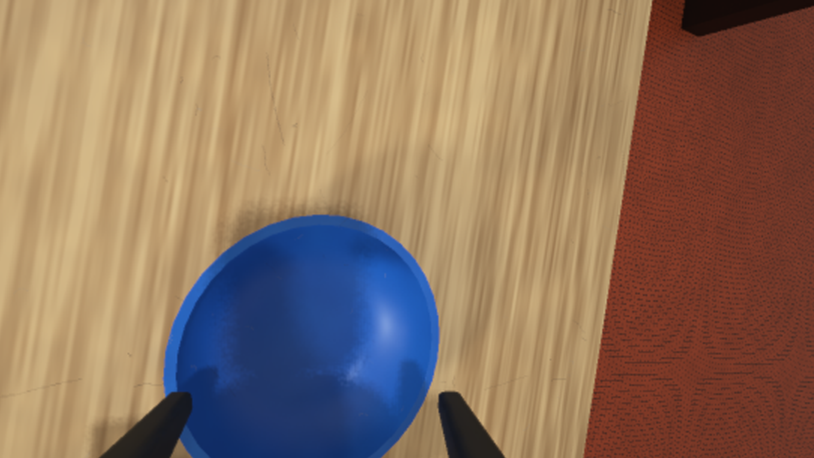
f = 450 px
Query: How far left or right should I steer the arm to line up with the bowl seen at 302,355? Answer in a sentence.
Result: Measured left/right from the fingertips, the bowl seen at 302,355 sits 0.4 in to the left.
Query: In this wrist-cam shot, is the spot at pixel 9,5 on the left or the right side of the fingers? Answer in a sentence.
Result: With the gripper as reference, the spot at pixel 9,5 sits to the left.
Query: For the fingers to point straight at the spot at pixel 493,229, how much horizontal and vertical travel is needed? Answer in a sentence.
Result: Relative to where the gripper currently aims, the spot at pixel 493,229 lies 2.6 in to the right and 0.5 in up.
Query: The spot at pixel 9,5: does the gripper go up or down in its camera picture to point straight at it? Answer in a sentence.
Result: In my own camera frame, to point at the spot at pixel 9,5 I have to go up.
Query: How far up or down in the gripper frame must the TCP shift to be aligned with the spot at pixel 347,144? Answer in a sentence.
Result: In the wrist camera image, the vertical offset of the spot at pixel 347,144 from the gripper's pointing line is 2.0 in up.
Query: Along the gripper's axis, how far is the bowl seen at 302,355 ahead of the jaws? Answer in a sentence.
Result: The bowl seen at 302,355 lies ahead of the gripper tips, along the gripper axis, by 1.9 in.
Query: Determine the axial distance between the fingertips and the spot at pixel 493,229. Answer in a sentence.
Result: The approach depth from the fingertips to the spot at pixel 493,229 is about 3.6 in.
